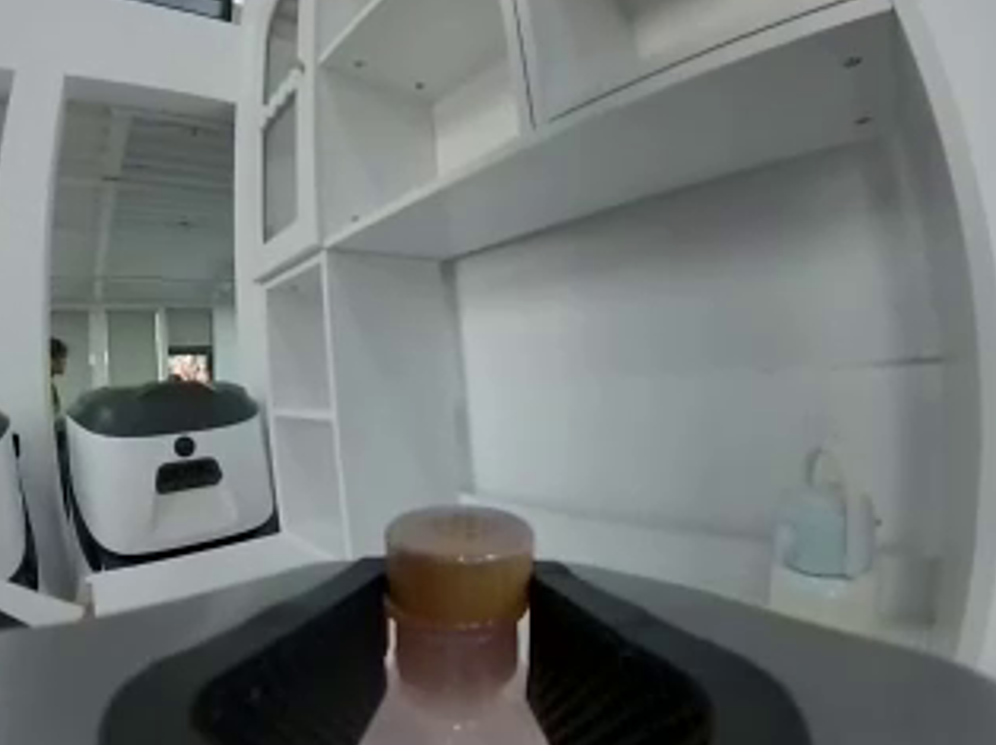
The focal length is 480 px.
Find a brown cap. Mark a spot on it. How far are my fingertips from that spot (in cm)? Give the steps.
Where the fingertips would meet: pixel (439, 563), depth ≈ 10.7 cm
Brown cap: pixel (461, 562), depth ≈ 9.2 cm
Ahead = object depth − fingertip depth = 9.2 − 10.7 = -1.5 cm
Right of the fingertips ≈ 0.5 cm
Down from the fingertips ≈ -0.7 cm
Total distance = √(ahead² + right² + down²) = √((-1.5)² + 0.5² + (-0.7)²) = 1.7 cm
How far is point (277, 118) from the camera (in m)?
0.823
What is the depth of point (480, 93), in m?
0.782
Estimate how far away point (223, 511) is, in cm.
114.2
